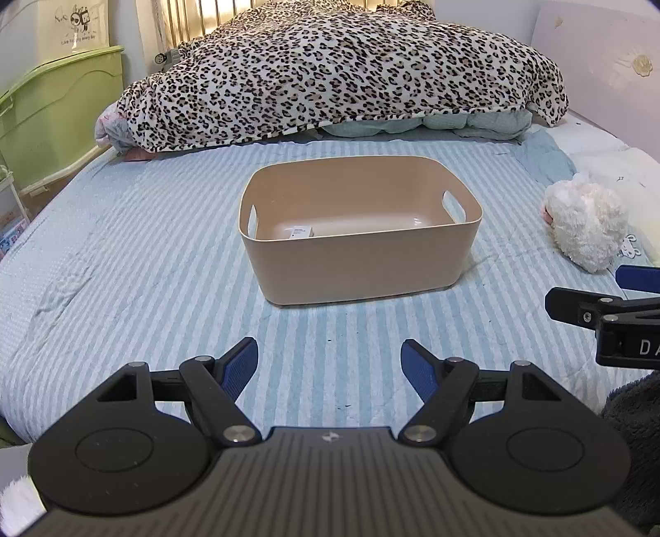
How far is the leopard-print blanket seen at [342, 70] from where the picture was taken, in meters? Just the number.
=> 0.675
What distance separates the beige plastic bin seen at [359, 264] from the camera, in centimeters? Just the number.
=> 33.9
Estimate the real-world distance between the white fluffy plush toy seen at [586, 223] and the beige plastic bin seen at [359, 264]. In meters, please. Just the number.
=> 0.384
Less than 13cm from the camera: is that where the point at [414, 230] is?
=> No
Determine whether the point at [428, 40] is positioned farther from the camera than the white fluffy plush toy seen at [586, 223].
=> Yes
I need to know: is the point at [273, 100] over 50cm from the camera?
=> Yes
